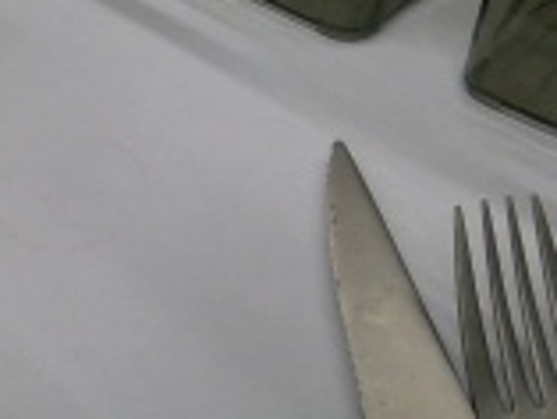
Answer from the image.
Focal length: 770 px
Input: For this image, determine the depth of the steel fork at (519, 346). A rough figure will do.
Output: ~17 cm
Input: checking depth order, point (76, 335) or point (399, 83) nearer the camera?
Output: point (76, 335)
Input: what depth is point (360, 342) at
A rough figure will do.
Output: ~16 cm
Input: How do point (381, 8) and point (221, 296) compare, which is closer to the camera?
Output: point (221, 296)
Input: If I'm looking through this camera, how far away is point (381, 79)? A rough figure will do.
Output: ~22 cm
